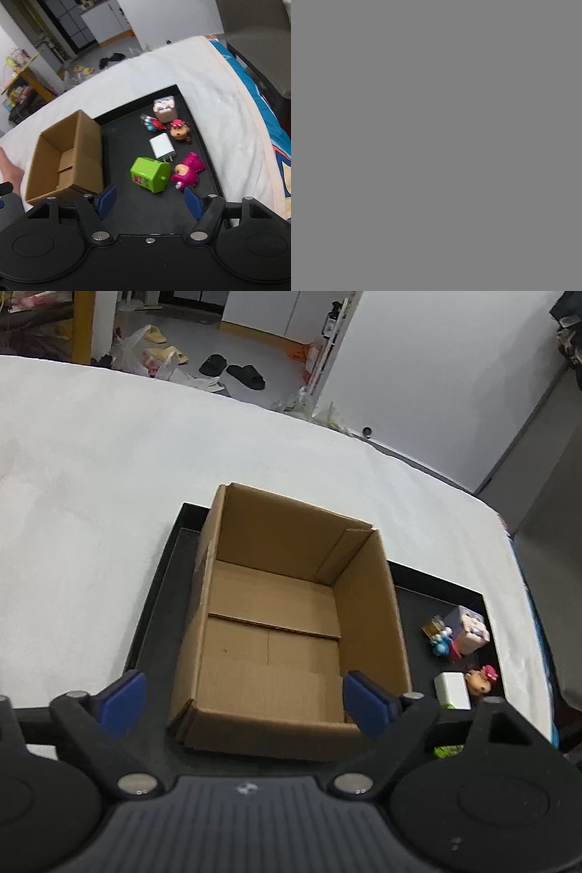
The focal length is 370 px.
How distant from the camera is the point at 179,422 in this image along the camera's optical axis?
21.44 inches

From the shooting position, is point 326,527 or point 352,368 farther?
point 352,368

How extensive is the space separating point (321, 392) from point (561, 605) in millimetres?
1272

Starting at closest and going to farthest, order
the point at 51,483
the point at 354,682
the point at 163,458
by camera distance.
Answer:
the point at 354,682, the point at 51,483, the point at 163,458

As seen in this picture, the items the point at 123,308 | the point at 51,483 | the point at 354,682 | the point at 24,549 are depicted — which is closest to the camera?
the point at 354,682

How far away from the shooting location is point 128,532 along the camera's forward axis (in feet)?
1.23

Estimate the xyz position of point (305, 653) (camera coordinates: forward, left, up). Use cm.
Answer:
(34.5, -1.5, -6.7)

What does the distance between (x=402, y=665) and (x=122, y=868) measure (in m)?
0.26

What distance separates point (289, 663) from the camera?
332mm

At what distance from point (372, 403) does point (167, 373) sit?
87.7 cm

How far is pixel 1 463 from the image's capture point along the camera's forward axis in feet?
1.23

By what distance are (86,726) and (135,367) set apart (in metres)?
1.59

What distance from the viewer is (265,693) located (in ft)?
1.01

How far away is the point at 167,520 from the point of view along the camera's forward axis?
0.41 m

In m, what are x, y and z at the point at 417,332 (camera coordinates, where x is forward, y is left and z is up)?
(1.185, -0.546, 1.000)

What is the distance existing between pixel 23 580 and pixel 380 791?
36.9 centimetres

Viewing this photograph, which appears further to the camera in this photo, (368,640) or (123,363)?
(123,363)

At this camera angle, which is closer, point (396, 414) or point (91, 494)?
point (91, 494)

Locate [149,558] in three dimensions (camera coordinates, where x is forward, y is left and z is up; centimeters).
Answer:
(36.5, 14.6, 2.5)

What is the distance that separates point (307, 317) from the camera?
213.4 cm

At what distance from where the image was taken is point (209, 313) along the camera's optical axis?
2.41m

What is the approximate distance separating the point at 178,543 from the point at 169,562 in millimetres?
30

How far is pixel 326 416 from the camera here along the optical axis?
4.791ft
